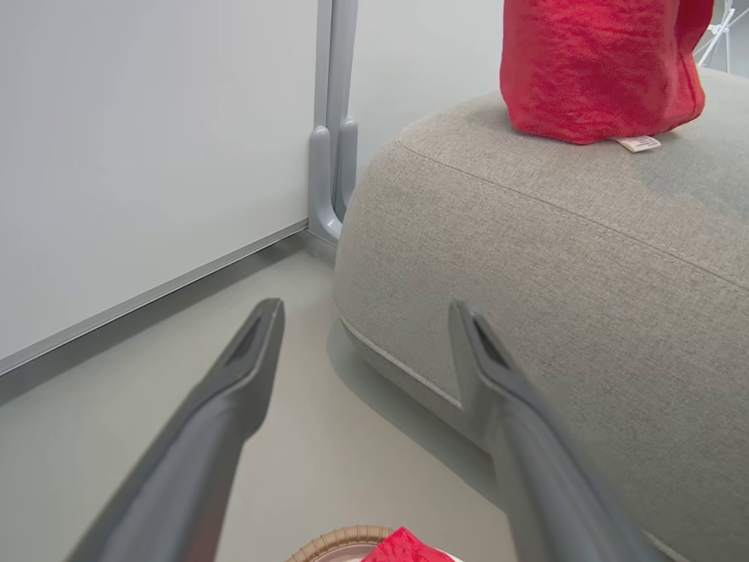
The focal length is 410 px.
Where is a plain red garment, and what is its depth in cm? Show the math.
Position in the image: (599, 67)
Edges: (500, 73), (697, 73)
Apparent span = 697 - 500 = 197 px
Real span: about 15.7 cm
Depth = focal length * real span / apparent span = 410 * 15.7 / 197 = 32.7 cm
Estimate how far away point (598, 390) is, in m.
0.302
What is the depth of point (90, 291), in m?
0.482
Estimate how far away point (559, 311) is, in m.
0.302
